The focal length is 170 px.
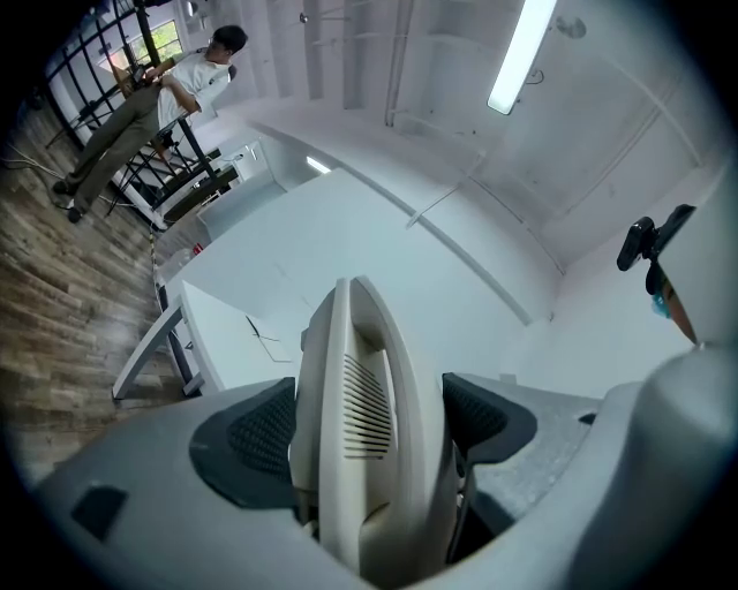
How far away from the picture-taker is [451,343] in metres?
1.038

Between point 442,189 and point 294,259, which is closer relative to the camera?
point 294,259

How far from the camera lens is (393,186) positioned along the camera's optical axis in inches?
57.79

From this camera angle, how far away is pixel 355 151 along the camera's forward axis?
1705 millimetres

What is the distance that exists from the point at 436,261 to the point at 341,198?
99.1 centimetres

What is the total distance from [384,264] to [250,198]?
4.884 m

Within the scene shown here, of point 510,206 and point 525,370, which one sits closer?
point 525,370

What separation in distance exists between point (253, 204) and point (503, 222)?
523.3cm

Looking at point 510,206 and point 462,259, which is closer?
point 462,259

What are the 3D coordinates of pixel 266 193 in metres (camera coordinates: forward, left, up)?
(3.946, 2.809, 2.746)

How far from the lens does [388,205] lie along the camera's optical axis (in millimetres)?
1447

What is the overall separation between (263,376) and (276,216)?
1.328 m

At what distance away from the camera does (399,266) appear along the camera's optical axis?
121.5 centimetres

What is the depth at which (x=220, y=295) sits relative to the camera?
41.03 inches

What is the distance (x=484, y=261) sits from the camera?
1.227 metres

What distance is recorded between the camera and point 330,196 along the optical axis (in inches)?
57.27

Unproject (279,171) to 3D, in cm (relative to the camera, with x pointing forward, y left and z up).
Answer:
(382.4, 244.9, 332.3)
